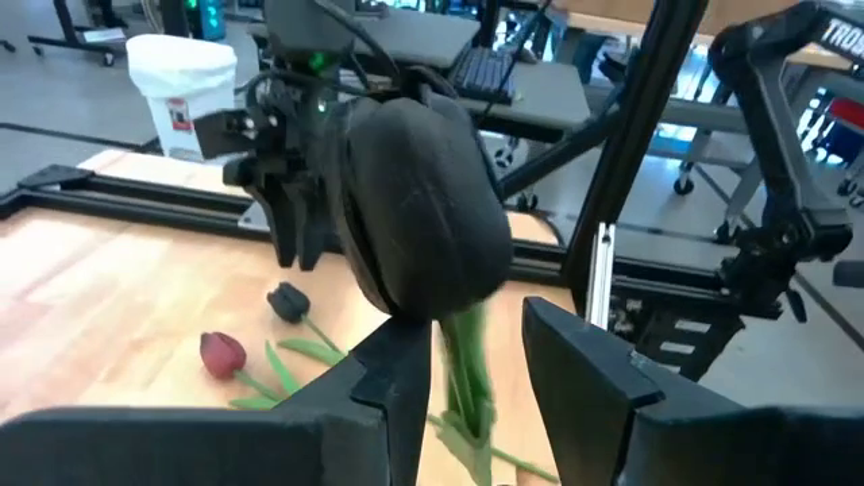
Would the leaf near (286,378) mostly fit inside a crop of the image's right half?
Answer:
No.
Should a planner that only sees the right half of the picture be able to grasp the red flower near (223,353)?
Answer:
No.
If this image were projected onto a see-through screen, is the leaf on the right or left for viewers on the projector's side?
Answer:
Left.
